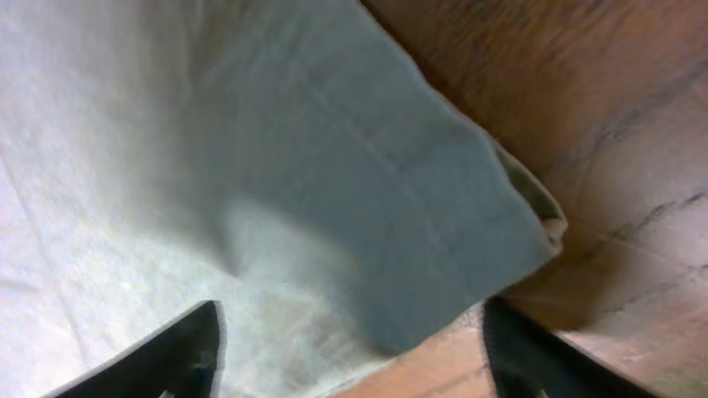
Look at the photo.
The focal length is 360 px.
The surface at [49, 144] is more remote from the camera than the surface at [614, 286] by 34 mm.
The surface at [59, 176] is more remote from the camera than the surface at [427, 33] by 49 mm.
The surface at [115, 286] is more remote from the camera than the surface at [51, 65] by 37 mm.
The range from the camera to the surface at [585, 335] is 86 mm.
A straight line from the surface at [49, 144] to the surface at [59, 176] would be 11 mm long.
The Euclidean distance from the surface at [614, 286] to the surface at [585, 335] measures 16 mm.
